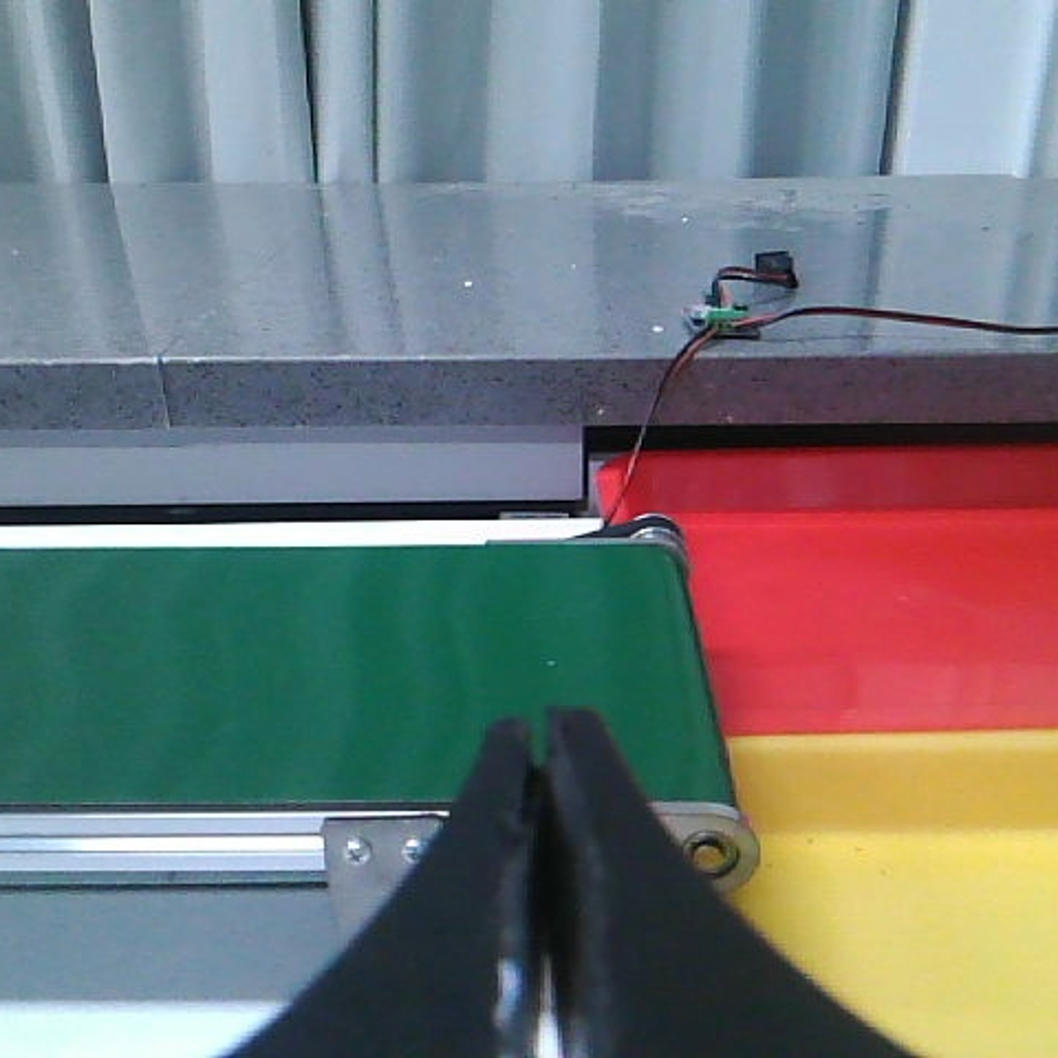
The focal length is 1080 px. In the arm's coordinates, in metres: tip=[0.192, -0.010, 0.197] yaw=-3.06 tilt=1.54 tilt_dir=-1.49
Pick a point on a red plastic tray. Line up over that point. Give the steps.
Red plastic tray: pixel (884, 589)
Spot straight below the gripper: below the image
Offset right in the image ≈ 0.157 m
Offset up in the image ≈ 0.372 m
Image right, in the arm's axes = (cos(yaw), sin(yaw)) = (cos(-3.06), sin(-3.06)) = (-0.997, -0.082)
Image up, in the arm's axes = (-sin(yaw), cos(yaw)) = (0.082, -0.997)
Move = offset right × image right + offset up × image up = 0.157 × (-0.997, -0.082) + 0.372 × (0.082, -0.997) = (-0.126, -0.384) m
Target = tip + move = (0.192, -0.010) + (-0.126, -0.384) = (0.066, -0.394) m
Length of the move = √((-0.126)² + (-0.384)²) = 0.404 m
Lined up to begin with (within 0.02 m)? 0.404 ≥ 0.02, so no
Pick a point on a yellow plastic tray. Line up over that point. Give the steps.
Yellow plastic tray: pixel (1017, 893)
Spot straight below the gripper: below the image
Offset right in the image ≈ 0.142 m
Offset up in the image ≈ 0.177 m
Image right, in the arm's axes = (cos(yaw), sin(yaw)) = (cos(-3.06), sin(-3.06)) = (-0.997, -0.082)
Image up, in the arm's axes = (-sin(yaw), cos(yaw)) = (0.082, -0.997)
Move = offset right × image right + offset up × image up = 0.142 × (-0.997, -0.082) + 0.177 × (0.082, -0.997) = (-0.127, -0.188) m
Target = tip + move = (0.192, -0.010) + (-0.127, -0.188) = (0.065, -0.198) m
Length of the move = √((-0.127)² + (-0.188)²) = 0.227 m
Lined up to begin with (within 0.02 m)? 0.227 ≥ 0.02, so no
